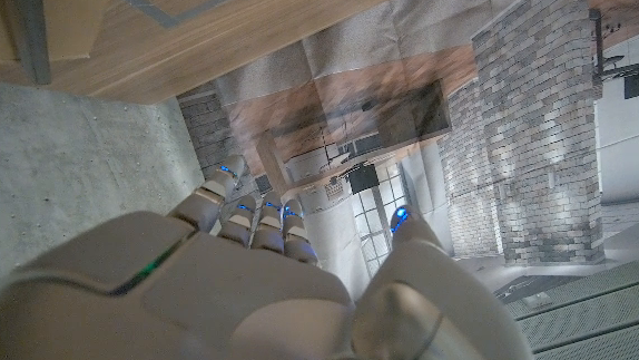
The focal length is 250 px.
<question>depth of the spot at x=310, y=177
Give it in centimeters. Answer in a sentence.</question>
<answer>The distance from the camera to the spot at x=310, y=177 comes out to 62.7 cm.</answer>
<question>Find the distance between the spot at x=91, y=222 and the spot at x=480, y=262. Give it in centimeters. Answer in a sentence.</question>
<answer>The distance from the spot at x=91, y=222 to the spot at x=480, y=262 is 88.3 cm.</answer>
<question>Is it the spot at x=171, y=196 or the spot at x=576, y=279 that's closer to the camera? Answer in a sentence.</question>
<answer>Weighing the spot at x=171, y=196 against the spot at x=576, y=279 for camera distance, the nearer is the spot at x=171, y=196.</answer>
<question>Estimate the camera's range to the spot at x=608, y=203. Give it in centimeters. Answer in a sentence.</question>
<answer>From the viewpoint of this photo, the spot at x=608, y=203 is 67.6 cm away.</answer>
